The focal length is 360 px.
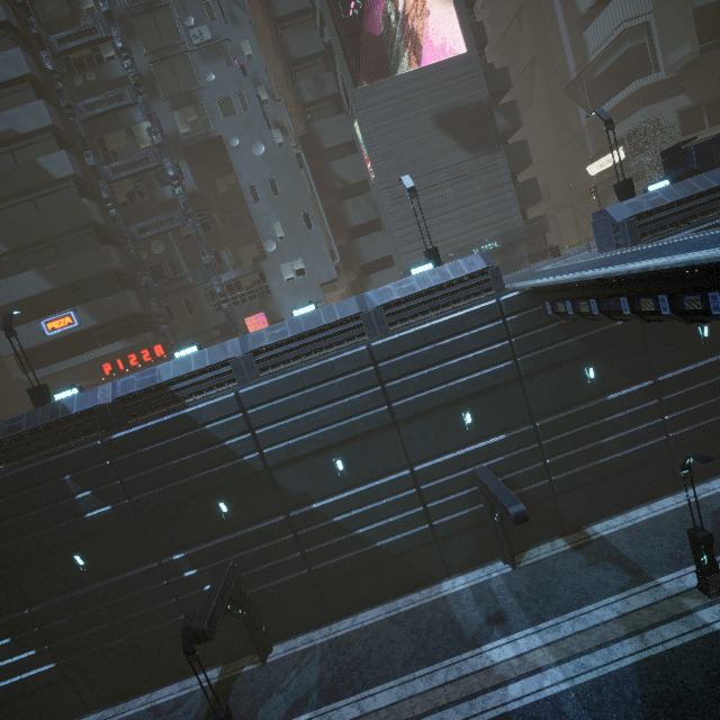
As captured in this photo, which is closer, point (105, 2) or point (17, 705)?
point (17, 705)

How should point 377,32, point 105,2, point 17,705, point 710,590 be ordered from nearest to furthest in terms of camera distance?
point 710,590 < point 17,705 < point 105,2 < point 377,32

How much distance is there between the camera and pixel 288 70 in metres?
28.0

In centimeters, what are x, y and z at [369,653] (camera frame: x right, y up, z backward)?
(40, -1220, -1499)

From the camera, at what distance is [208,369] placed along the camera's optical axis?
51.0ft

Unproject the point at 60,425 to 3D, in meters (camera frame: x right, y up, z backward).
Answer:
(-12.83, -2.82, -15.41)

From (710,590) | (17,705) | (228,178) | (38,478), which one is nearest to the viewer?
(710,590)

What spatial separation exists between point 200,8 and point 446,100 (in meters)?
17.8

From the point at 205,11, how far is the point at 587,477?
36942 millimetres

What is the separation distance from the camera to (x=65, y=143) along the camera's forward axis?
920 inches

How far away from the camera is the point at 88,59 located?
24.5 m

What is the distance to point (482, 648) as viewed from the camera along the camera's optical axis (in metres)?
13.6

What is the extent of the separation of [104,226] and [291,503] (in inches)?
874

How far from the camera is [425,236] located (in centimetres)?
2597

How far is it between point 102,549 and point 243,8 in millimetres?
33785

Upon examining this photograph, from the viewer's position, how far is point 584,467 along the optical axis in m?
16.9

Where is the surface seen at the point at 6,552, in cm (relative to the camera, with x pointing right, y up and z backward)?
(-1514, -826, -1541)

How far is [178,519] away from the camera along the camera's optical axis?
16.0m

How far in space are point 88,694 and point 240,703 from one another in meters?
8.07

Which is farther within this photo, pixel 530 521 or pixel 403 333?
pixel 530 521

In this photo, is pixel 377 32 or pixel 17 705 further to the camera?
pixel 377 32

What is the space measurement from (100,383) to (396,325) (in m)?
24.1

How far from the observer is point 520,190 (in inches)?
1142
